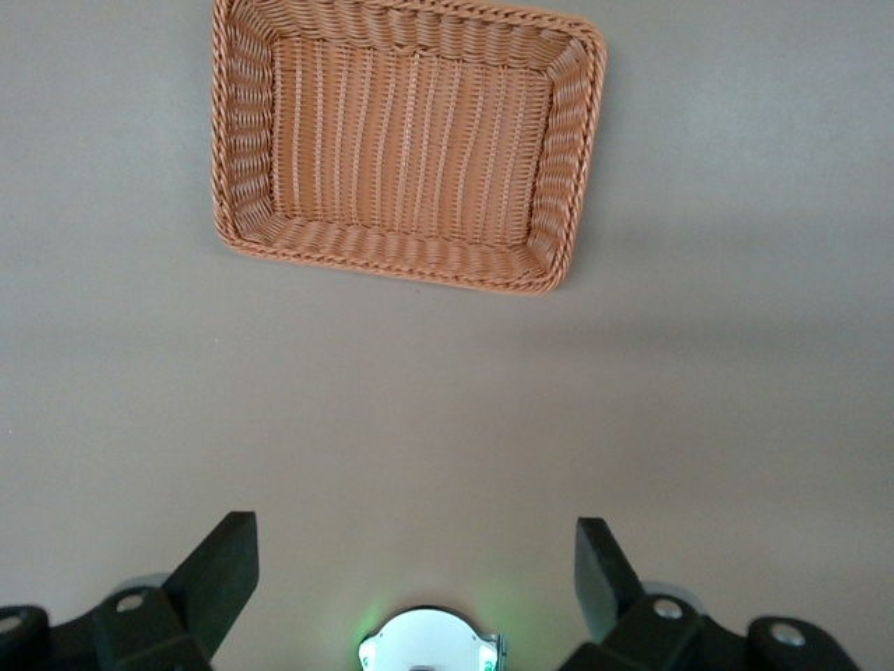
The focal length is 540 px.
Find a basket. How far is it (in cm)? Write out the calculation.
Pixel: (401, 139)
Edge pixels: (213, 107), (588, 160)
Span in pixels = sqrt((588 - 213)^2 + (160 - 107)^2) = 379 px
Physical span ≈ 34.5 cm
Depth = focal length * physical span / span in pixels = 540 * 34.5 / 379 = 49.2 cm
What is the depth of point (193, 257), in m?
0.587
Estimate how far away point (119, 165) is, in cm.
56.0
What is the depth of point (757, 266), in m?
0.575
